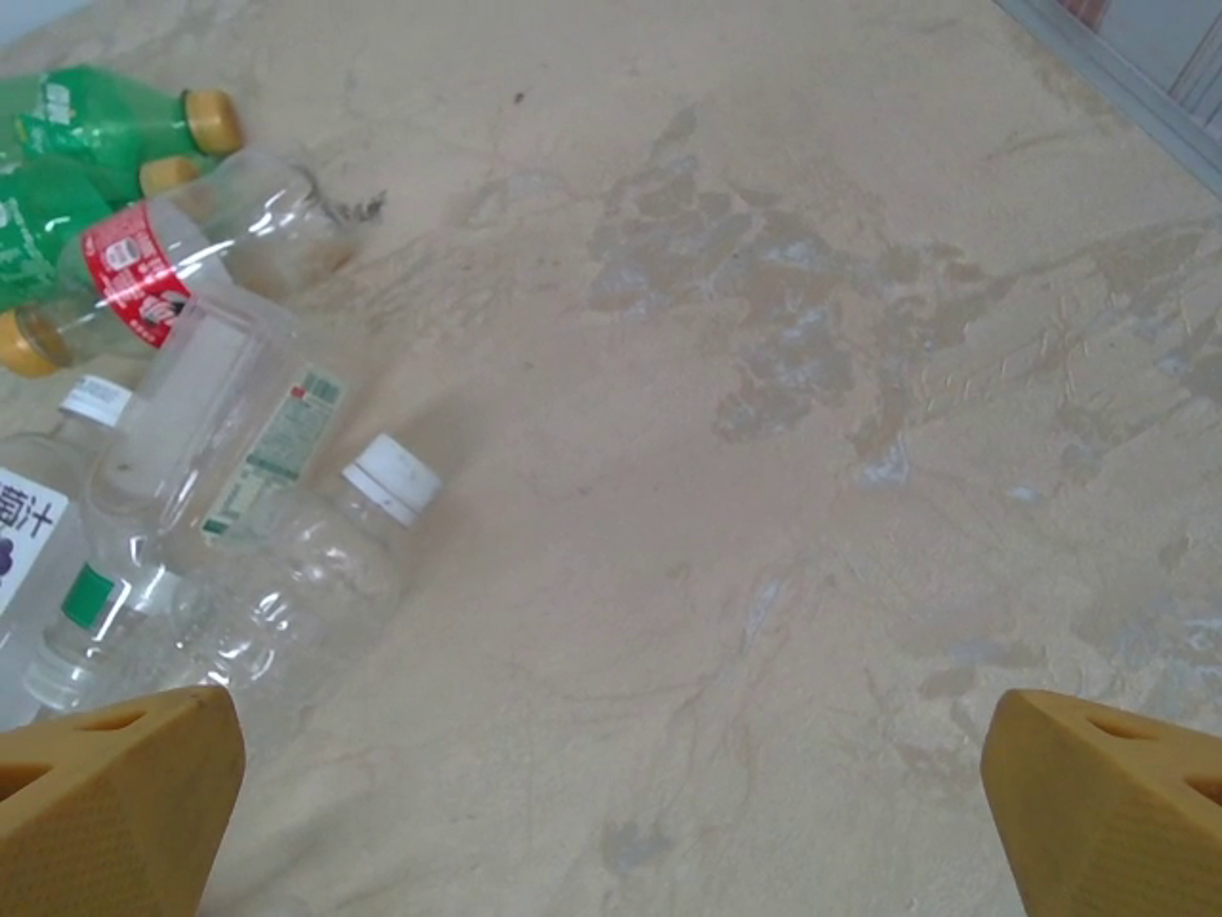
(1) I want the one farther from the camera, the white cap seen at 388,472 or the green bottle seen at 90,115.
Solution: The green bottle.
